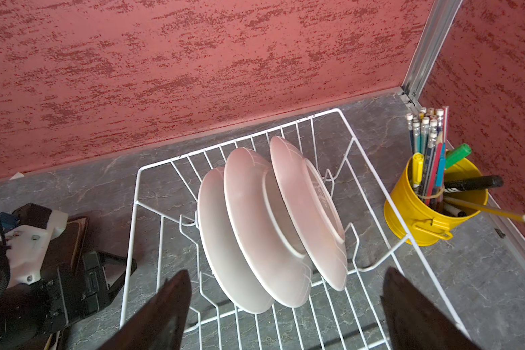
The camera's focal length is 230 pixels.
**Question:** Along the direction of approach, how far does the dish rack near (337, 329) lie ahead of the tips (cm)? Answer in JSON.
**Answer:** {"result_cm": 11.1}

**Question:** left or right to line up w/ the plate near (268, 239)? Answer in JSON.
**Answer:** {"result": "left"}

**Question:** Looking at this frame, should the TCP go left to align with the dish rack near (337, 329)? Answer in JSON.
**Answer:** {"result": false}

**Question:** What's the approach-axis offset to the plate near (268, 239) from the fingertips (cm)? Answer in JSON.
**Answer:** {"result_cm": 10.9}

